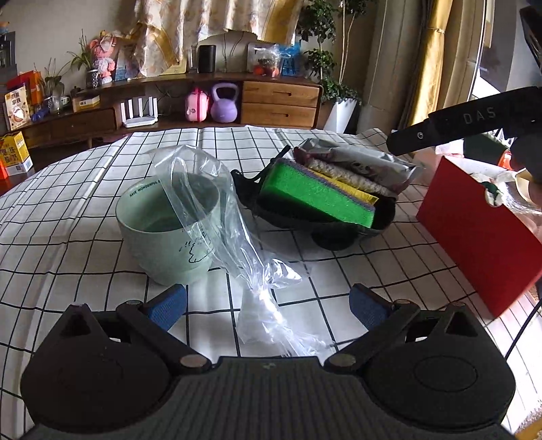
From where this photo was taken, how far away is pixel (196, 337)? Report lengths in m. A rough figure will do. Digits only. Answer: 0.18
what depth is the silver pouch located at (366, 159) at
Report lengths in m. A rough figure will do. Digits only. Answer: 0.24
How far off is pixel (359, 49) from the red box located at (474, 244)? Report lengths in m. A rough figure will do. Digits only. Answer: 1.81
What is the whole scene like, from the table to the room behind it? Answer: On a white table with a dark grid pattern, a clear plastic bag trails out of a pale green container lying on its side, next to a black bowl holding a green sponge and some packets, with a red box of items at the right. Black gripper fingers show at the bottom, and another dark device comes in from the right edge. Behind the table is a wooden sideboard with plants and assorted items on it, along with some curtains.
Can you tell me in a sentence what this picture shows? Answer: A black gripper reaches over a table with a white, grid-patterned surface that holds a crumpled clear plastic bag, a tipped pale green container, a filled black bowl and a red box.
